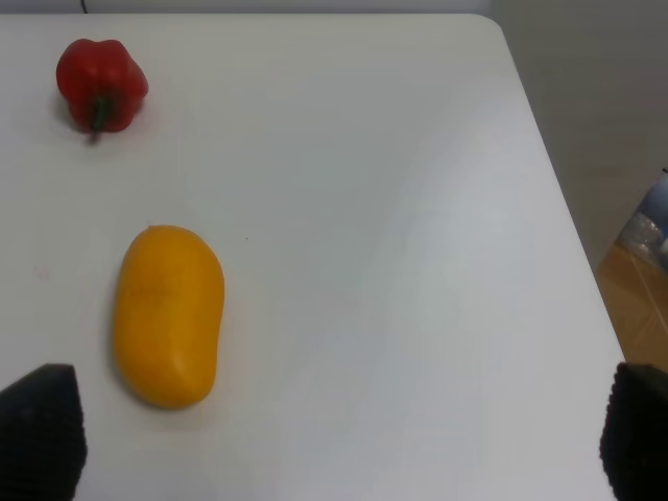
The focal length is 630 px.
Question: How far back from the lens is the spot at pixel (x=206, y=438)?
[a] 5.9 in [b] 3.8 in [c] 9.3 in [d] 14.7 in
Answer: d

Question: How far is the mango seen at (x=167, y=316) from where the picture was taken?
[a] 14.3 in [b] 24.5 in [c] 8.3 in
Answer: a

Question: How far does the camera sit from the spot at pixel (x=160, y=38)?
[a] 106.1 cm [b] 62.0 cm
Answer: b

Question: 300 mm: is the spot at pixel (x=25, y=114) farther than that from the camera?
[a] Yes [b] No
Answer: a

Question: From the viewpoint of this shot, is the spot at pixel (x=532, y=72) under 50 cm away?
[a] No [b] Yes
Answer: a

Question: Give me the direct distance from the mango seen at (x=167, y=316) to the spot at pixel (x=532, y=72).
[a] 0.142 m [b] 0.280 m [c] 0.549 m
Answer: c

